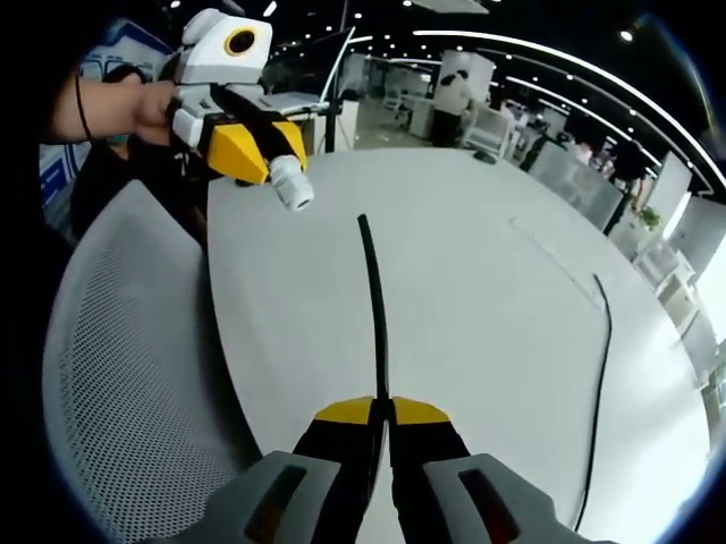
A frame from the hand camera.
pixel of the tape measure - tape measure not found
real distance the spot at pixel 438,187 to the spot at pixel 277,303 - 453 millimetres
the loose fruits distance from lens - not in the image
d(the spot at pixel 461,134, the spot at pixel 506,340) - 3453 millimetres
